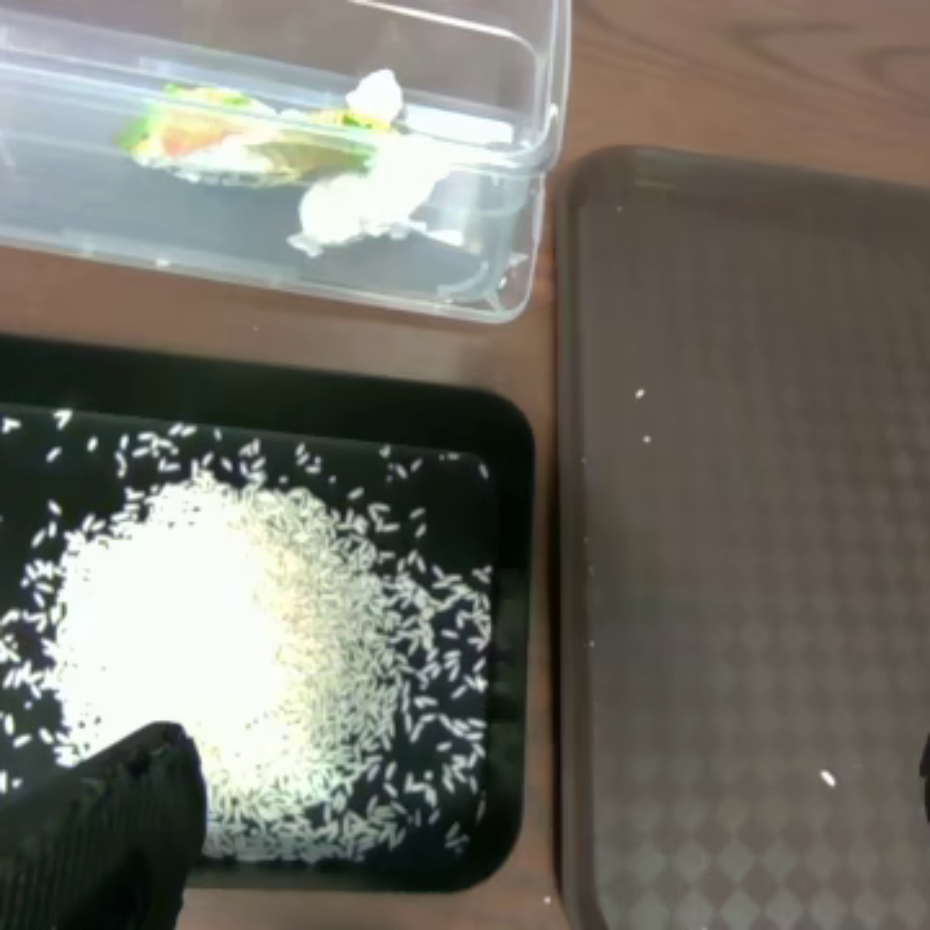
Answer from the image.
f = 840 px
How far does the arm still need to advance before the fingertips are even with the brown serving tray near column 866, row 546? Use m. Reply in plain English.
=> Projected onto the approach axis, the distance from the fingertips to the brown serving tray near column 866, row 546 comes to 0.264 m.
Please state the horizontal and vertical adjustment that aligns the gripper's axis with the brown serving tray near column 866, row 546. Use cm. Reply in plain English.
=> To center the brown serving tray near column 866, row 546 on the tool axis, the gripper moves 14.3 cm to the right and 13.3 cm down.
